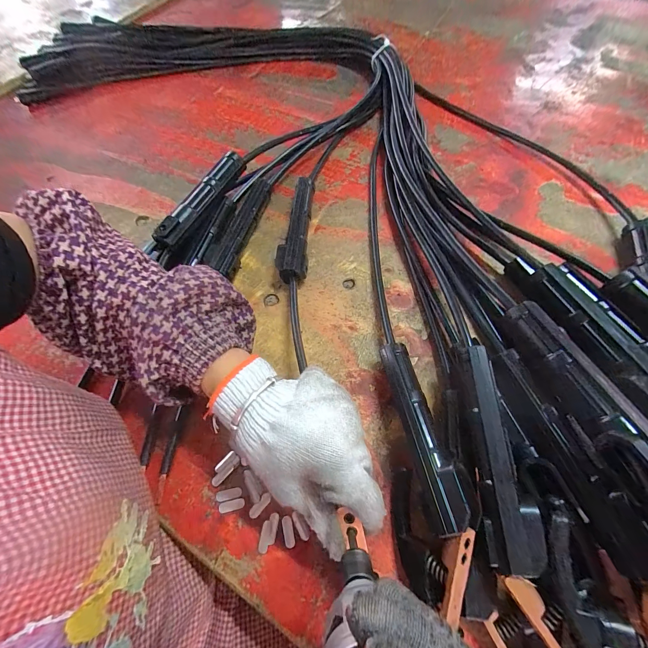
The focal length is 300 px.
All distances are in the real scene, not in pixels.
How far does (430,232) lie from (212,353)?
30.5 centimetres

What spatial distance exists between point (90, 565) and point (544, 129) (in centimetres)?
72.1

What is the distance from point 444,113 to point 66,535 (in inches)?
26.04

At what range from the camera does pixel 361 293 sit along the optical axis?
355 millimetres

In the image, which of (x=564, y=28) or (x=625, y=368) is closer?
(x=625, y=368)

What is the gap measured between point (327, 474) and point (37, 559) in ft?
0.475

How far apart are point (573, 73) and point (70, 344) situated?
85.2cm

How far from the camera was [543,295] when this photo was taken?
0.943ft

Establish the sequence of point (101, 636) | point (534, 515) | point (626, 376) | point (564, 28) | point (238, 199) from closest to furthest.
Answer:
point (101, 636) → point (534, 515) → point (626, 376) → point (238, 199) → point (564, 28)

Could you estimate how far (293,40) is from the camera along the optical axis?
0.560 meters

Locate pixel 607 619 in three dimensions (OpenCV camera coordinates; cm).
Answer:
(16.7, 17.4, 17.6)

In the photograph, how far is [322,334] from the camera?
33.4 centimetres

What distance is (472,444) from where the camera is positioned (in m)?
0.234

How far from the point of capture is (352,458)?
7.35 inches

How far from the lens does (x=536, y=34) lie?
1.992ft

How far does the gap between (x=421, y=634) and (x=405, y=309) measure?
27.4 cm

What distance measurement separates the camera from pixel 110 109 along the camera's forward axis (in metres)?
0.585

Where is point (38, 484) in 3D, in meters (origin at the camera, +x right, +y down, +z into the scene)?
(-0.157, 0.089, 0.164)

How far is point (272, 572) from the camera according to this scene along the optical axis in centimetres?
24.1

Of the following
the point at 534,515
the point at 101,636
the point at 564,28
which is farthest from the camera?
the point at 564,28

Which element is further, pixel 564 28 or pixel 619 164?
pixel 564 28

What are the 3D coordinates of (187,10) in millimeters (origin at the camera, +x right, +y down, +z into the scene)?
(-308, -709, 674)

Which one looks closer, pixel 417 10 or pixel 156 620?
pixel 156 620
